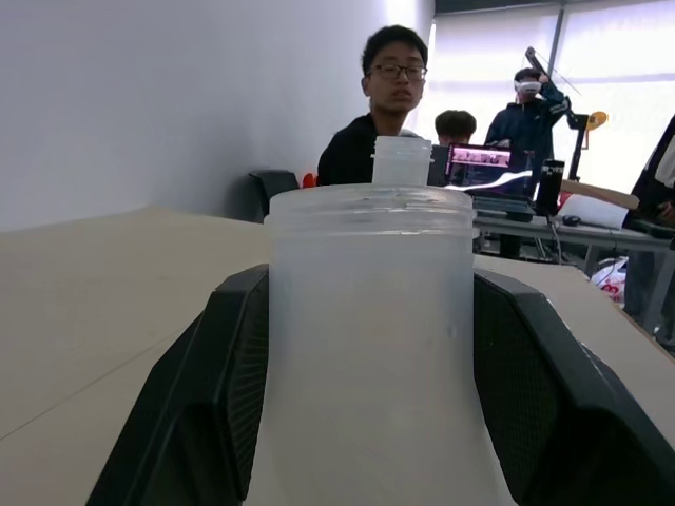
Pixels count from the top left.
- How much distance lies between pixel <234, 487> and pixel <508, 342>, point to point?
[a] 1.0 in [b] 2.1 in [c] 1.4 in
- b
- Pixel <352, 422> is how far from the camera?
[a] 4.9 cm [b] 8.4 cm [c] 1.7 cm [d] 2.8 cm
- b
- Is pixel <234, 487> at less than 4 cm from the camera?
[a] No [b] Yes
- a
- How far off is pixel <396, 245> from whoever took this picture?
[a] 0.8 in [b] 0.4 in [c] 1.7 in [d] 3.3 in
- d
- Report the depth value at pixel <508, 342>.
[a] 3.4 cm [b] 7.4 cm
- b
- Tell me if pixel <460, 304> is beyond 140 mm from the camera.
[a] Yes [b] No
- b
